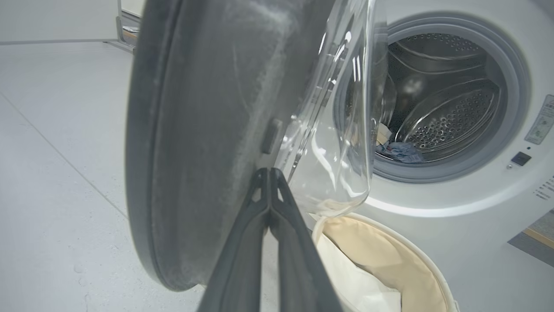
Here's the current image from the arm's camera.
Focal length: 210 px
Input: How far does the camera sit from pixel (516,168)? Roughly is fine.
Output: roughly 37 cm
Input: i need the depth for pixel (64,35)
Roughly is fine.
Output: roughly 137 cm
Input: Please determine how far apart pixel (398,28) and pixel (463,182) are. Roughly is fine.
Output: roughly 34 cm
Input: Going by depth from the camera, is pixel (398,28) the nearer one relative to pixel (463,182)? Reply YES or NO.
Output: YES
